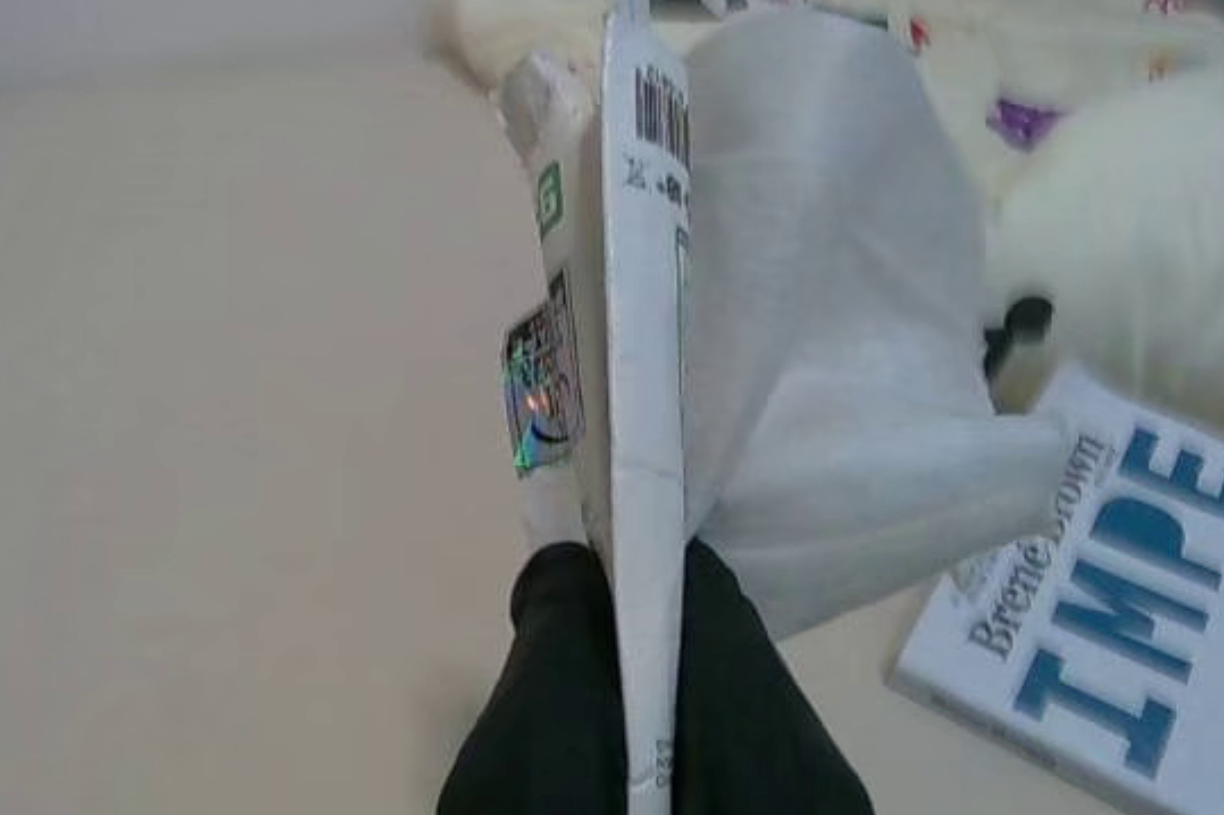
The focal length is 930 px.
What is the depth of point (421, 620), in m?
0.303
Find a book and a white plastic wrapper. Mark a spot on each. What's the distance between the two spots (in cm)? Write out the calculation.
Book: pixel (1107, 645), depth: about 28.3 cm
White plastic wrapper: pixel (854, 464), depth: about 12.1 cm
Gap in the image plane: about 14.4 cm
Depth gap = 28.3 - 12.1 = 16.2 cm
Distance = sqrt(gap in the image plane^2 + depth gap^2) = sqrt(14.4^2 + 16.2^2) = 21.7 cm
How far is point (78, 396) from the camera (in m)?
0.398
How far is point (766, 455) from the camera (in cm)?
11.8
